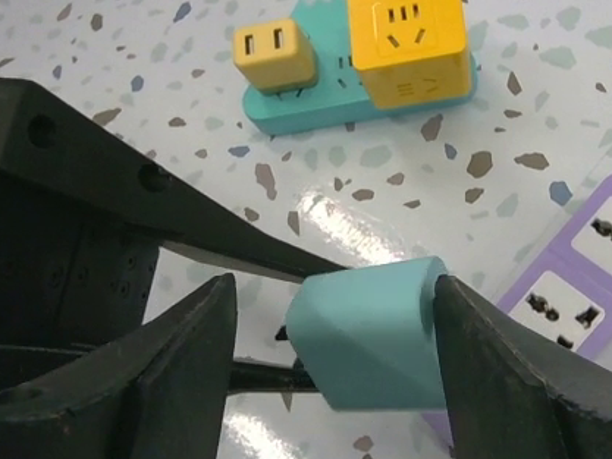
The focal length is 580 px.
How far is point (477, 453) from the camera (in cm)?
10.3
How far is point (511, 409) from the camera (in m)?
0.083
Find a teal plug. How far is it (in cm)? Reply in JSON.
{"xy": [361, 324], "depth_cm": 15.2}
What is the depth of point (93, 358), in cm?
9.1
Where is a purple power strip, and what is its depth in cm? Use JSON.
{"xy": [606, 291], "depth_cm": 26.9}
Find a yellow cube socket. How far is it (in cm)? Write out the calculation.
Location: (273, 53)
Opposite edges: (236, 64), (312, 49)
Span in the image = sqrt((312 - 236)^2 + (64 - 49)^2) = 77 px
Physical span ≈ 4.6 cm
Distance from the camera = focal length * physical span / span in the image = 580 * 4.6 / 77 = 34.6 cm
